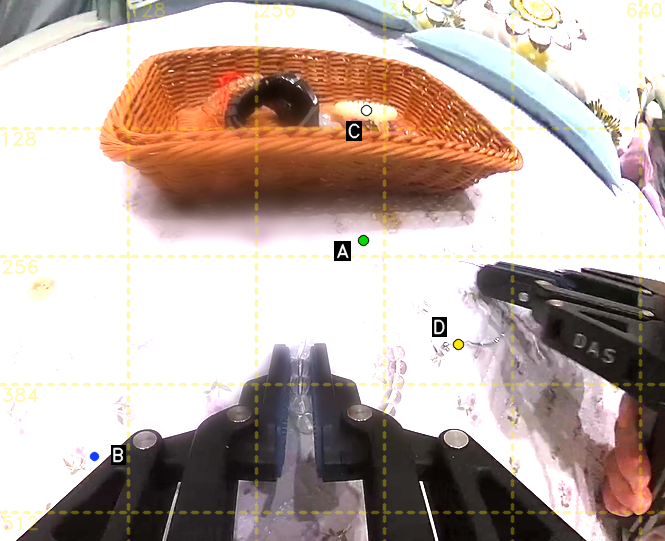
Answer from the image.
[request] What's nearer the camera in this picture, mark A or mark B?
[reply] mark B
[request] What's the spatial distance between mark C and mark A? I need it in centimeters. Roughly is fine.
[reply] ~11 cm
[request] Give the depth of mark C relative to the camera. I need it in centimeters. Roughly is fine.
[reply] ~22 cm
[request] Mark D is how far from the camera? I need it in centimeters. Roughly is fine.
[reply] ~16 cm
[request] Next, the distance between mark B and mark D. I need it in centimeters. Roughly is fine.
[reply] ~18 cm
